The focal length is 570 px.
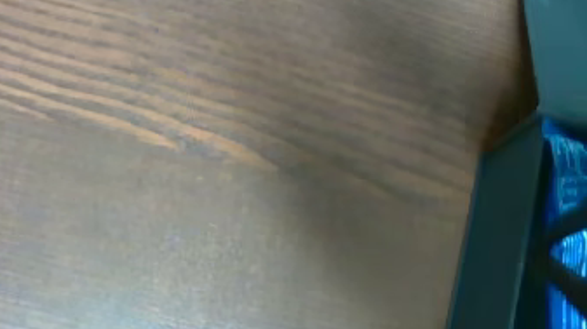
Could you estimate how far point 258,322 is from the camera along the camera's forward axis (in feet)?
1.099

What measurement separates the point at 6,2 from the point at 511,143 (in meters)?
0.320

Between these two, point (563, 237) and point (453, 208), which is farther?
point (453, 208)

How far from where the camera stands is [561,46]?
0.348 meters

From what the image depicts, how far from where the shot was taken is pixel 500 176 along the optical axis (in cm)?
33.4

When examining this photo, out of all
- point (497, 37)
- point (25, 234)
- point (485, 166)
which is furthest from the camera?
point (497, 37)

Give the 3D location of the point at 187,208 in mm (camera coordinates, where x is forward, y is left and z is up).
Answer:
(350, 63, -27)

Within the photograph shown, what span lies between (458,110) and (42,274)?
0.279 metres

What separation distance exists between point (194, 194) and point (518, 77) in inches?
9.42

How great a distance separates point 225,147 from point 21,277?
0.137m

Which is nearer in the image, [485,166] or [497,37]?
[485,166]

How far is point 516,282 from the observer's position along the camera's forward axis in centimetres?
27.5

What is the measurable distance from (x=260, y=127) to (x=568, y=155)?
0.609 feet

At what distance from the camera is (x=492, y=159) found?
35.8 centimetres

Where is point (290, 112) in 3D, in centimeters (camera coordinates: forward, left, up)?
(37.3, 0.1, 3.3)

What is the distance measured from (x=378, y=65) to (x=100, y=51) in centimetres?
17.7

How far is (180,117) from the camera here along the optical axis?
0.365 m

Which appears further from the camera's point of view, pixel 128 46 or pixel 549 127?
pixel 128 46

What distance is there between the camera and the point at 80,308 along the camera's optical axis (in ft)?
1.079

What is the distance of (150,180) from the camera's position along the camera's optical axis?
0.352 meters

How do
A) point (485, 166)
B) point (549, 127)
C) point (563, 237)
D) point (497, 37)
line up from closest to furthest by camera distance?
1. point (563, 237)
2. point (549, 127)
3. point (485, 166)
4. point (497, 37)

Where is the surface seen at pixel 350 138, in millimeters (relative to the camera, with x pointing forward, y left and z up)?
(372, -39, 17)

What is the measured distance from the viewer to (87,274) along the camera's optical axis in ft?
1.097
